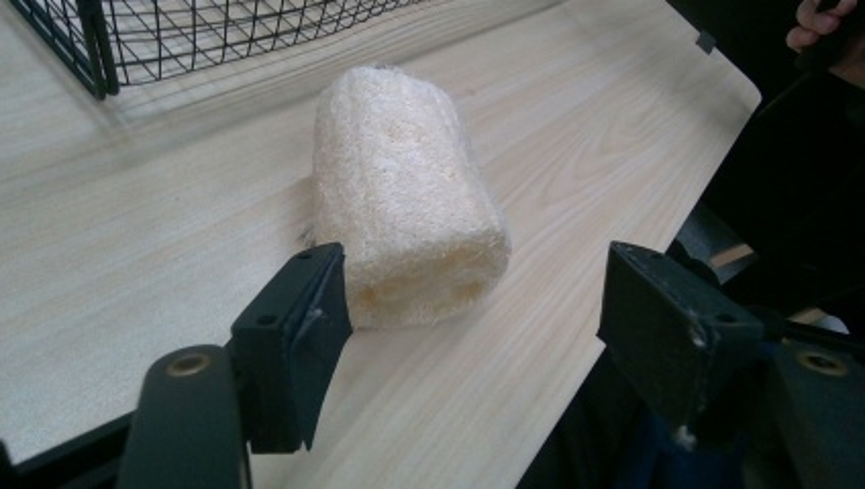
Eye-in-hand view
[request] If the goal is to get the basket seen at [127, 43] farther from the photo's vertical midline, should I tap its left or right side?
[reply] right
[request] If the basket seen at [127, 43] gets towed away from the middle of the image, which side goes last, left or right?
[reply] right
